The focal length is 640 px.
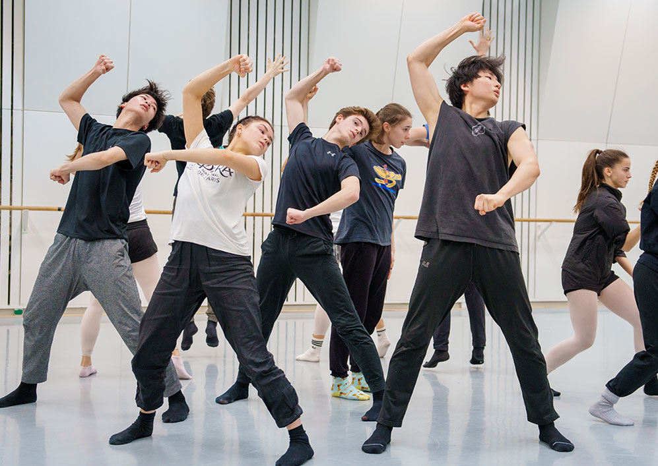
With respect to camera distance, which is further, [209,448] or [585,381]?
[585,381]

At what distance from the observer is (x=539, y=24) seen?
25.1ft

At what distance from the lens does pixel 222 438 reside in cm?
243

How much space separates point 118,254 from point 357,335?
1067 millimetres

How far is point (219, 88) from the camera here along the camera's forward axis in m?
6.53

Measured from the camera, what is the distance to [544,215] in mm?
7695

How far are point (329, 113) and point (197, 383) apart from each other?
162 inches

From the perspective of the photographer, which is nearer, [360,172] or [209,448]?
[209,448]

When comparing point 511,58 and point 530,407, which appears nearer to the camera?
point 530,407

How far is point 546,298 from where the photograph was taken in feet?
25.2

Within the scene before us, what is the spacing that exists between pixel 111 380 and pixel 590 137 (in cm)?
646

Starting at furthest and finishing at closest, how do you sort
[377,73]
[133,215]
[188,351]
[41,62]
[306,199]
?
[377,73], [41,62], [188,351], [133,215], [306,199]

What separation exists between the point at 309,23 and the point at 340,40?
1.34ft

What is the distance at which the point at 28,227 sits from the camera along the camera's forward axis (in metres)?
5.84

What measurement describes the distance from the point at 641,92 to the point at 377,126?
6073mm

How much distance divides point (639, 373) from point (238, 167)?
6.03ft

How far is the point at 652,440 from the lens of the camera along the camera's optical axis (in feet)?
8.32

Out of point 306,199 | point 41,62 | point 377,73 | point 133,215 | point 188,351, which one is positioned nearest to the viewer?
point 306,199

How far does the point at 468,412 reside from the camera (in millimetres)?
2939

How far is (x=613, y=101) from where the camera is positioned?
7.80m

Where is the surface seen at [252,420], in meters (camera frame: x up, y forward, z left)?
(-0.79, 2.68, 0.32)

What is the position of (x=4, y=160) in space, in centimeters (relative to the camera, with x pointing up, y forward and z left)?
(66, 584, 296)

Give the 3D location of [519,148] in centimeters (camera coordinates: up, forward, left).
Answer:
(30, 231, -69)
